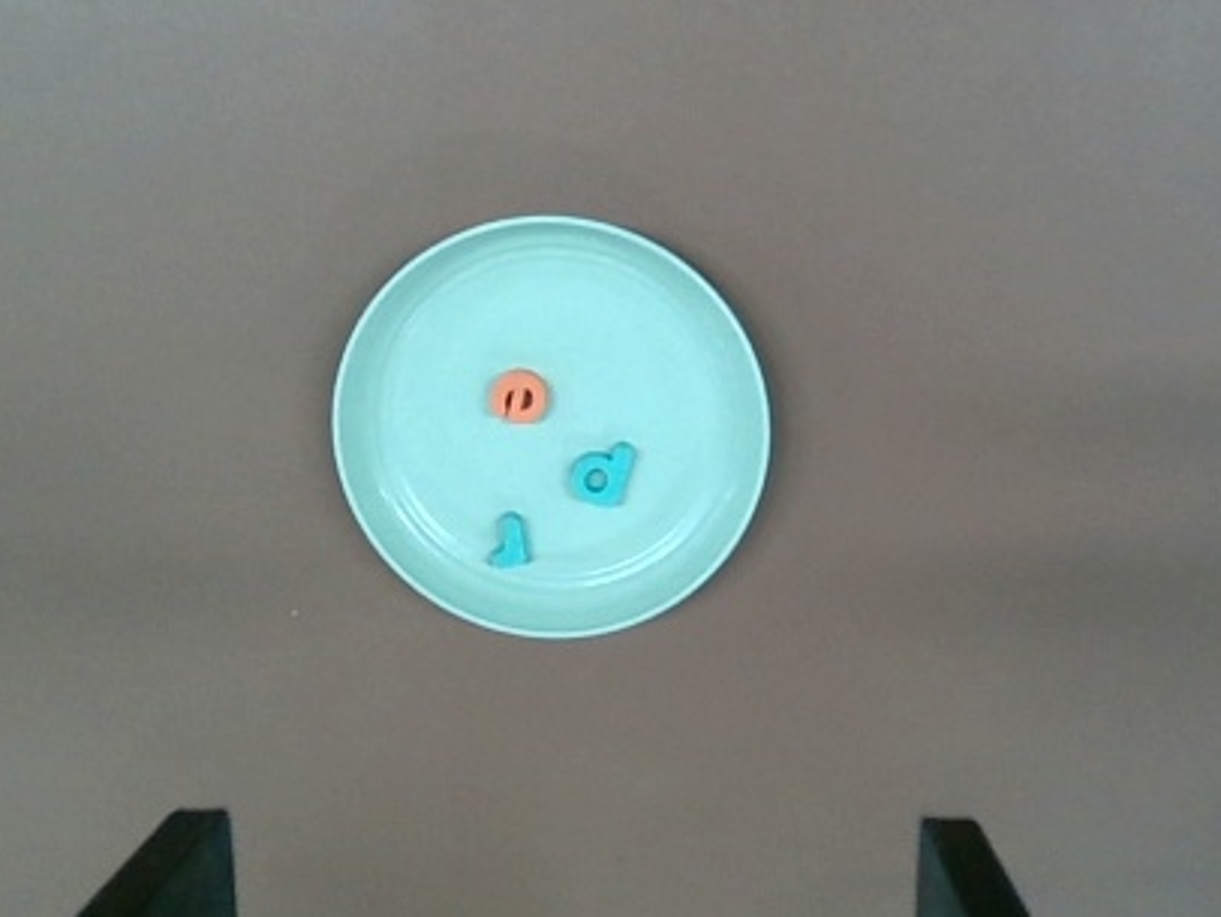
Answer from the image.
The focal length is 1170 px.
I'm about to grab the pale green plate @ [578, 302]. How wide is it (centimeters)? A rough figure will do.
~20 centimeters

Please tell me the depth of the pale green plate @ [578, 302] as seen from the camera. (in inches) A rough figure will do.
~21 inches

